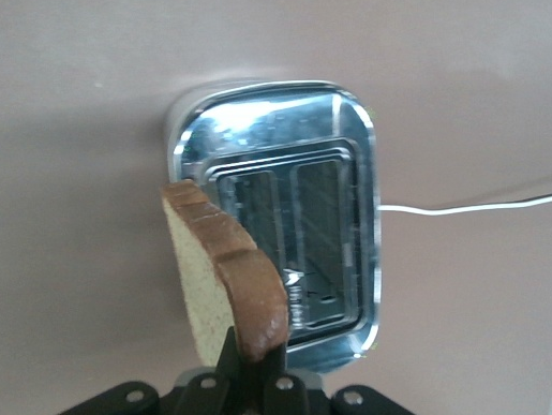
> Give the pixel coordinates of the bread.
[223, 278]
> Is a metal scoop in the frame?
no
